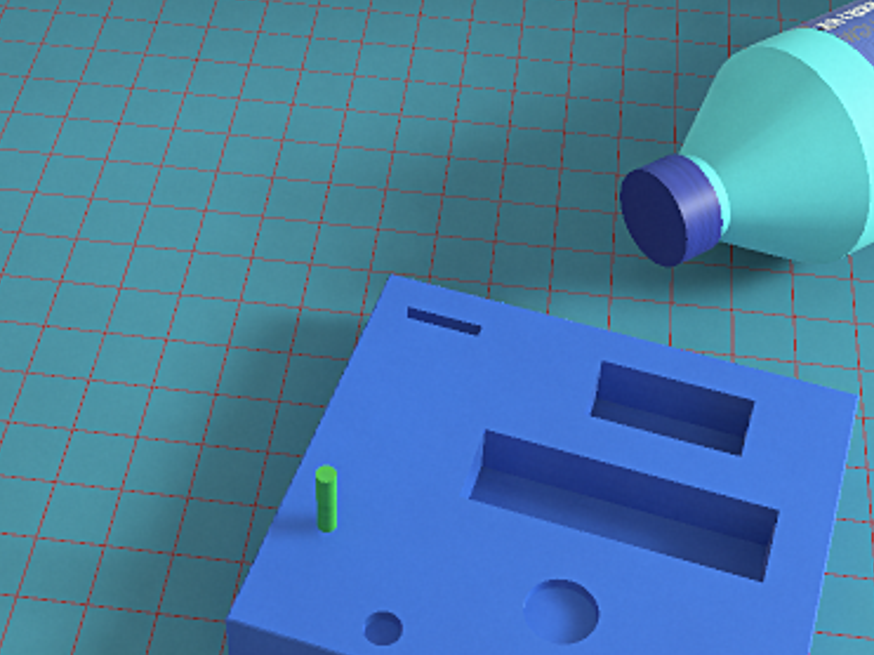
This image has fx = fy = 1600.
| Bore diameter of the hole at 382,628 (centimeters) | 1 cm |
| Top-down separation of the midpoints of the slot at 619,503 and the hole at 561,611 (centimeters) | 4 cm |
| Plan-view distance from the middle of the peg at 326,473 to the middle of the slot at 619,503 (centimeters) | 8 cm |
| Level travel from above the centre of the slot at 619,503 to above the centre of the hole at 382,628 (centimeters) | 7 cm |
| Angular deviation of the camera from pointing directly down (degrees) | 42° |
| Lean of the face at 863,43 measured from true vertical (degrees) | 90° |
